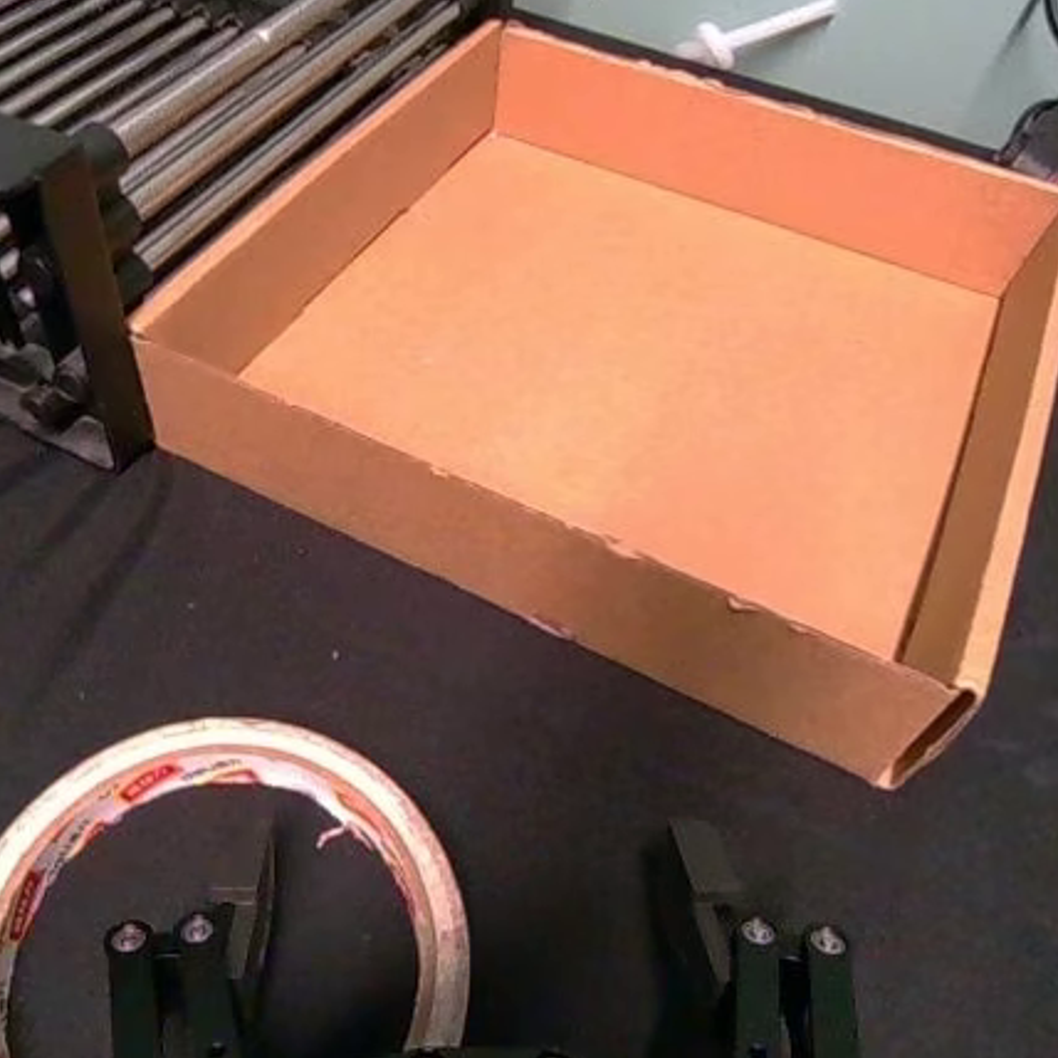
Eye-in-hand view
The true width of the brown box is 8.0 inches.
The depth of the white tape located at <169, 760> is 7.7 inches.
